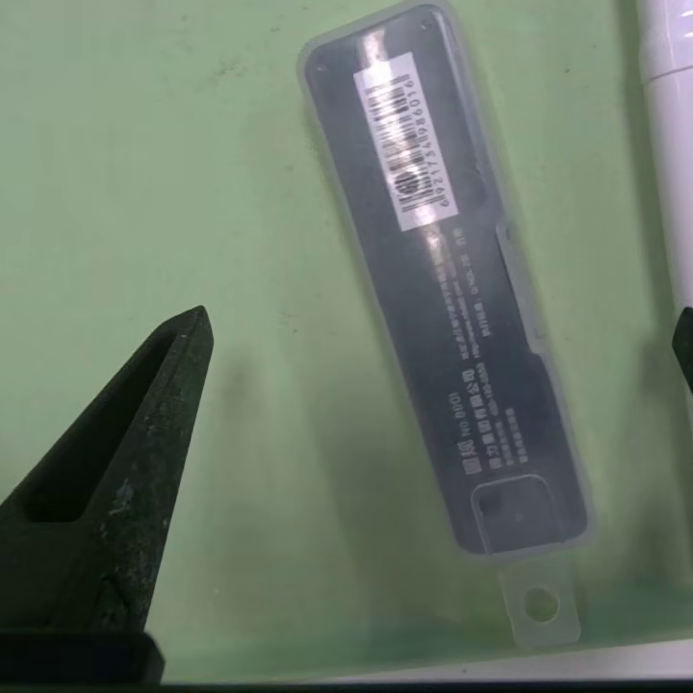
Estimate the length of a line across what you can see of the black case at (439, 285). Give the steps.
Real size ≈ 2.9 cm
Endpoints: (378, 303), (508, 267)
Apparent size = √((508 - 378)² + (303 - 267)²) = 135 px
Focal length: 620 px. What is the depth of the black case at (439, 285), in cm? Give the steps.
Depth = focal length × real size / apparent size = 620 × 2.9 / 135 = 13.3 cm
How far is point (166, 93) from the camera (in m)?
0.151
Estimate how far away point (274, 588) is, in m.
0.179
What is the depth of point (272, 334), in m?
0.160
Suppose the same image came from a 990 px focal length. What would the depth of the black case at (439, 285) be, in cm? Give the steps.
Depth = focal length × real size / apparent size = 990 × 2.9 / 135 = 21.3 cm
